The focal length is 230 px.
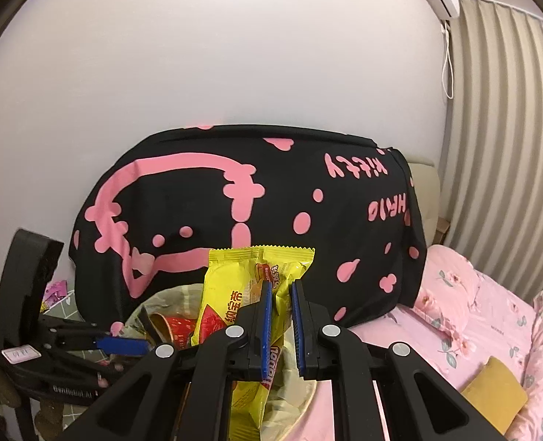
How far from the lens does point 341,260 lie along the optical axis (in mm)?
524

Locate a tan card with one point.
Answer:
(495, 392)

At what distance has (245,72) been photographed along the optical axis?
39.7 cm

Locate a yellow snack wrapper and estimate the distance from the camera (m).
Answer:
(243,296), 0.132 m

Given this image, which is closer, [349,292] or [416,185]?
[349,292]

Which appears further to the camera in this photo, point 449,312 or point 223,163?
point 449,312

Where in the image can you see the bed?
[482, 315]

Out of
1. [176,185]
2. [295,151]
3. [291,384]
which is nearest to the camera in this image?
[291,384]

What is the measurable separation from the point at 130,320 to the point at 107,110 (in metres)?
0.336

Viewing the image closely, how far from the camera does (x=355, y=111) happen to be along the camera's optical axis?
2.014 feet

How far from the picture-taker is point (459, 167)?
1200 millimetres

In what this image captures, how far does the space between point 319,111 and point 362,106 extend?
0.681 ft

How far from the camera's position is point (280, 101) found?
1.541ft

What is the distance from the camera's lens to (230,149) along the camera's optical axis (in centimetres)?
38.9

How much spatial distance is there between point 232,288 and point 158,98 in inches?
14.53

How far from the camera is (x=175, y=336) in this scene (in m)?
0.209

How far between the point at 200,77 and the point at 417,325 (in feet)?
3.121

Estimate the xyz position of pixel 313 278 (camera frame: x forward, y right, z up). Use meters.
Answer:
(0.481, 0.093, -0.126)

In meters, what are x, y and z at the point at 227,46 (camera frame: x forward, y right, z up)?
(0.351, -0.090, 0.350)

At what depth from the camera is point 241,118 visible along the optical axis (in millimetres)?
436
